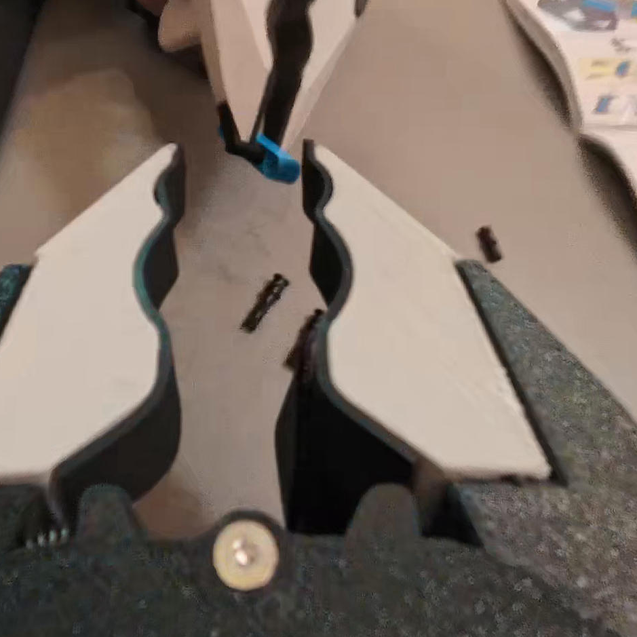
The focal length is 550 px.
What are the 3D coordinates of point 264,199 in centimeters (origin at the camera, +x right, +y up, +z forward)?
(-2.5, 5.4, 23.7)

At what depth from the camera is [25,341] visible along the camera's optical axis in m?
0.076

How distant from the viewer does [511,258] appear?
25.2cm

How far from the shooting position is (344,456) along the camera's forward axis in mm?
79

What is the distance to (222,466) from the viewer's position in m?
0.196

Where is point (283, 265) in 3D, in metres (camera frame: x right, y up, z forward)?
(-0.016, 0.024, 0.228)

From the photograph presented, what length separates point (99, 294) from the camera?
84 millimetres

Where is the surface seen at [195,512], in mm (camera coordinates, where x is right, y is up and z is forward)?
(-42, -60, 190)

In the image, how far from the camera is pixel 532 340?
86 mm

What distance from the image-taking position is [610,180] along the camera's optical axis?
28.0 cm

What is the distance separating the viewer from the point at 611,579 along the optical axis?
6.4 cm

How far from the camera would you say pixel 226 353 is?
21.0cm
